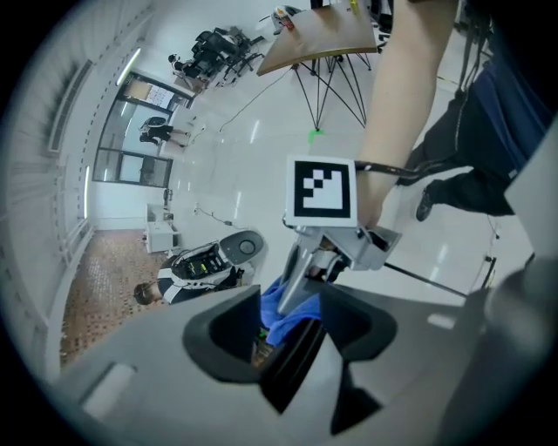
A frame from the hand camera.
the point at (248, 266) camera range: 1.37m
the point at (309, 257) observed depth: 0.13m
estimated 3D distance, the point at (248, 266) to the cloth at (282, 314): 1.34m
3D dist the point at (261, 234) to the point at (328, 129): 1.21m
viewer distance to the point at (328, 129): 1.00m
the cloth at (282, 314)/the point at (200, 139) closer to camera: the cloth at (282, 314)
